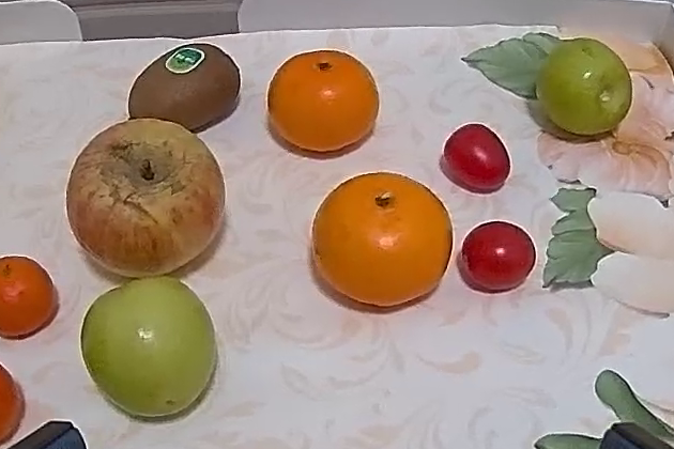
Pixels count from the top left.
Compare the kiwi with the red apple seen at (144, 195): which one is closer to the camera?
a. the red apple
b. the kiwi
a
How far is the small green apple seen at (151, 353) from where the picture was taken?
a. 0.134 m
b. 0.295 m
b
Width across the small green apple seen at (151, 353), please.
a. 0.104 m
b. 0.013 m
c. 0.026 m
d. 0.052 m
d
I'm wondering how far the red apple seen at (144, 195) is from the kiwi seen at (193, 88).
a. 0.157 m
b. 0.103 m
b
